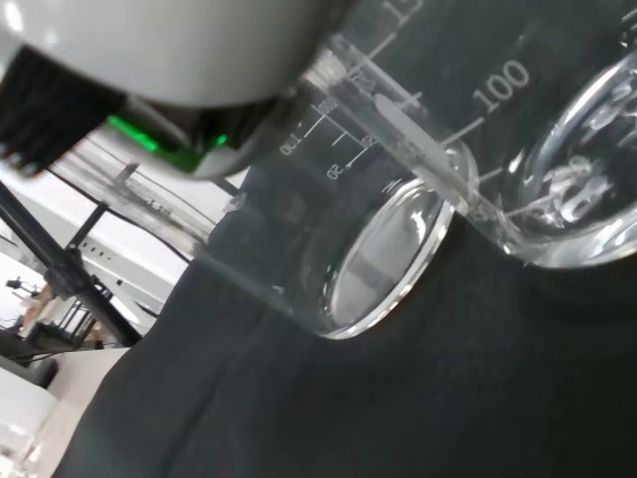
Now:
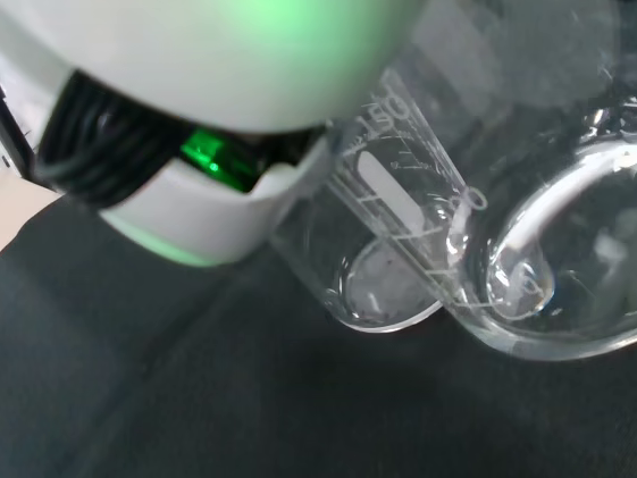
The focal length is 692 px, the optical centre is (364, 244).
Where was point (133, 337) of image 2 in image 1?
[160, 449]
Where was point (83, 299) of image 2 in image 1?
[132, 430]
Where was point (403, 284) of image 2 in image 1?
[382, 267]
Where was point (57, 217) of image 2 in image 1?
[127, 364]
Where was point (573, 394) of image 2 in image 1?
[573, 291]
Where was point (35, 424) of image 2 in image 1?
out of view
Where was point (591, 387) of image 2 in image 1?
[594, 272]
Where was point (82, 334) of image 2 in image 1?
[124, 465]
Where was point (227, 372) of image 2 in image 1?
[226, 448]
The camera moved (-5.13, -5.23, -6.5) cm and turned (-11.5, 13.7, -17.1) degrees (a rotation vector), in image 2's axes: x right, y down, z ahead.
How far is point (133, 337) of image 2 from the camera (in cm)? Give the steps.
Match in image 1: (160, 449)
Lens distortion: small
With the camera's turn undone = (160, 449) rotated by (11.5, -13.7, 17.1) degrees = (-63, 221)
Shift in x = -63 - 133 = -196 px
Pixels from centre = -63 - 364 = -427 px
Depth = (focal length * move right - pixels from centre * move ahead) / shift = (692 * (-5.13) - (-427) * (-6.5)) / (-196) = (-3549.96 - 2775.5) / (-196) = -6325.46 / (-196) = 32.3 cm
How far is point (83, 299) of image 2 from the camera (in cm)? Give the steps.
Match in image 1: (132, 430)
Lens distortion: small
With the camera's turn undone = (132, 430) rotated by (11.5, -13.7, 17.1) degrees = (-92, 193)
Shift in x = -92 - 83 = -175 px
Pixels from centre = -92 - 364 = -456 px
Depth = (focal length * move right - pixels from centre * move ahead) / shift = (692 * (-5.13) - (-456) * (-6.5)) / (-175) = (-3549.96 - 2964) / (-175) = -6513.96 / (-175) = 37.2 cm
